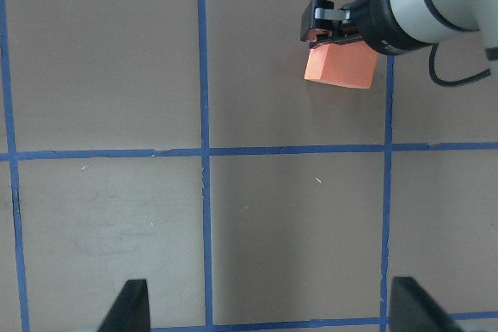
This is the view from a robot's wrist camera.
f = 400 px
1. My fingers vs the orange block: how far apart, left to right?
It comes to 101 mm to the right.
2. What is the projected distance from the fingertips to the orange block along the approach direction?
Roughly 324 mm.
